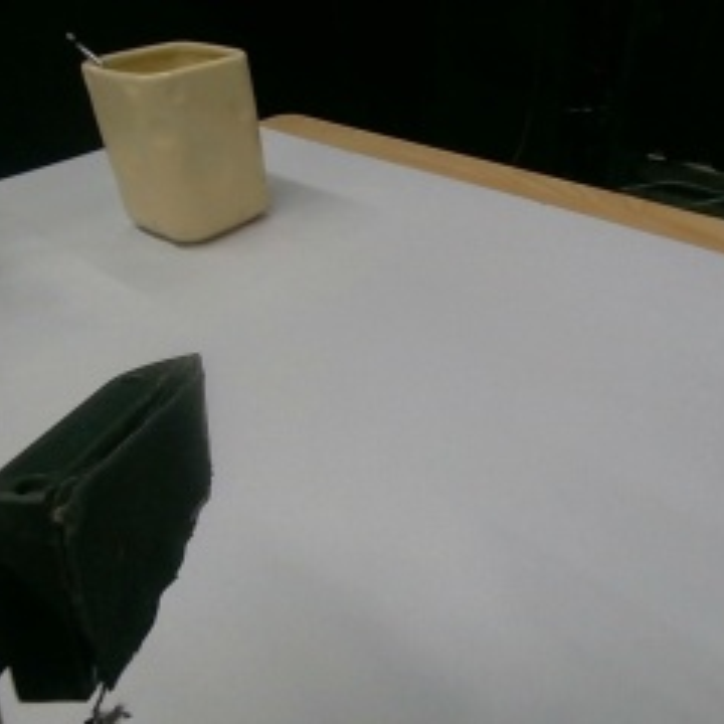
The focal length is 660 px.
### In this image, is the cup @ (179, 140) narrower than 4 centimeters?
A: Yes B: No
B

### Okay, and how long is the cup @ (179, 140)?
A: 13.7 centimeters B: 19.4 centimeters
A

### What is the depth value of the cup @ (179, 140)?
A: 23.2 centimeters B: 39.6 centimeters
B

